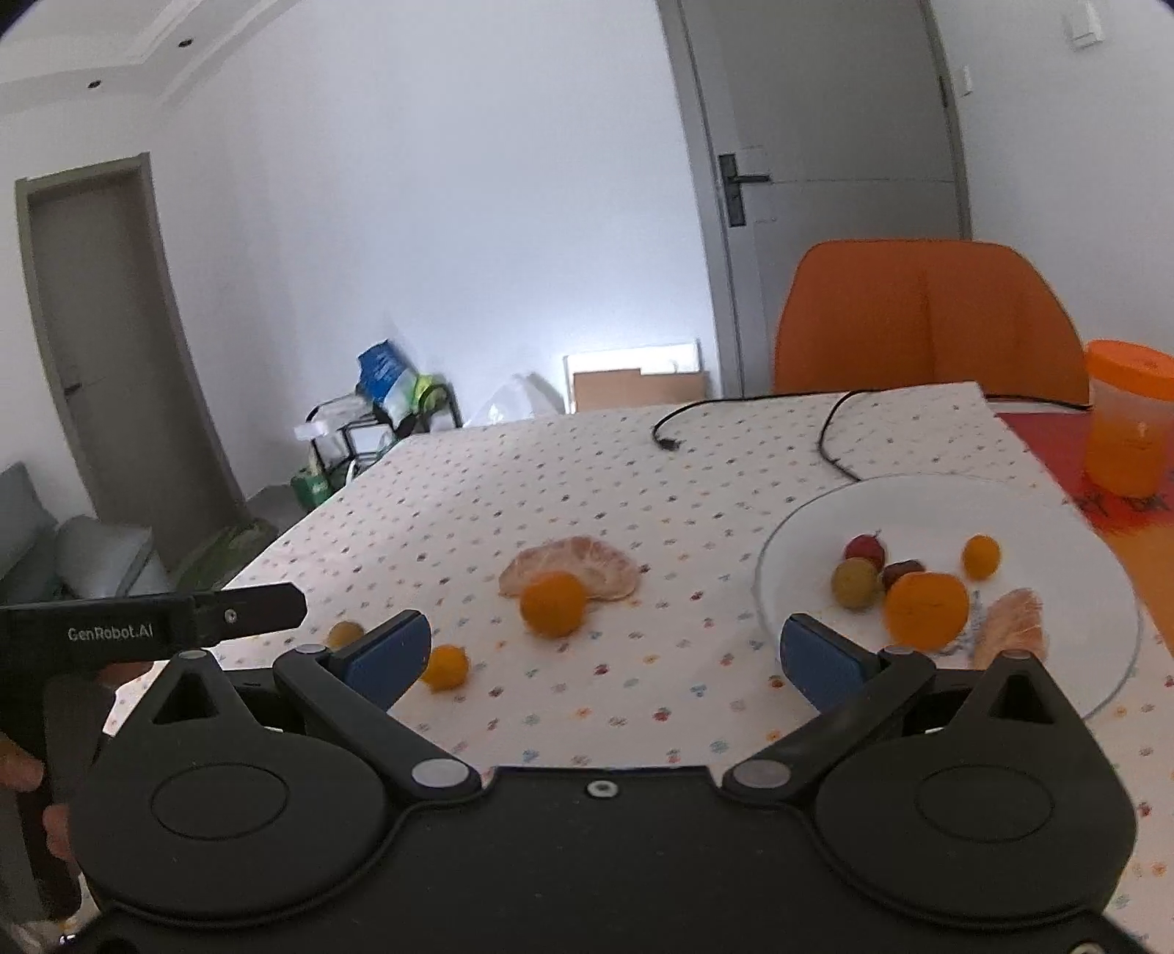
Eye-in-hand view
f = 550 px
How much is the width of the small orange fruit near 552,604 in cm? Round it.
4 cm
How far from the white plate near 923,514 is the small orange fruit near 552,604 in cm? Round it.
23 cm
